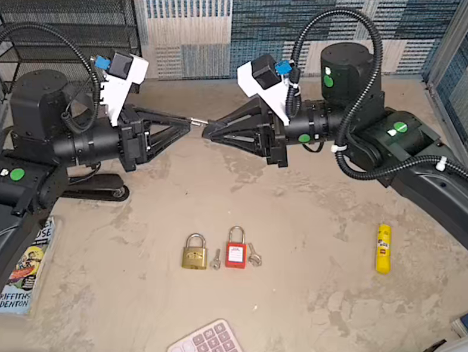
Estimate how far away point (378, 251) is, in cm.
90.5
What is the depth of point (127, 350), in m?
0.805
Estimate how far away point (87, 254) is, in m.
0.925
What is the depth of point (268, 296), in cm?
87.0
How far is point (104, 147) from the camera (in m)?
0.574
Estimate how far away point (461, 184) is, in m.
0.482
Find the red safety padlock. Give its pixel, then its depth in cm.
(235, 248), 90.5 cm
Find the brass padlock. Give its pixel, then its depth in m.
(194, 257), 0.902 m
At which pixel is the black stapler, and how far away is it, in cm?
(120, 192), 100.1 cm
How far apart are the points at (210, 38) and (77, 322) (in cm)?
72.6
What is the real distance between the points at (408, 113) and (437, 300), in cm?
51.1
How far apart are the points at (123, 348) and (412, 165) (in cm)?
59.4
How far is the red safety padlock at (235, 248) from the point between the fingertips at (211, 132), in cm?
36.3
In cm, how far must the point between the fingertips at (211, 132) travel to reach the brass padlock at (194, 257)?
36.9
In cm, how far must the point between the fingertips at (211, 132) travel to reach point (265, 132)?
8.2
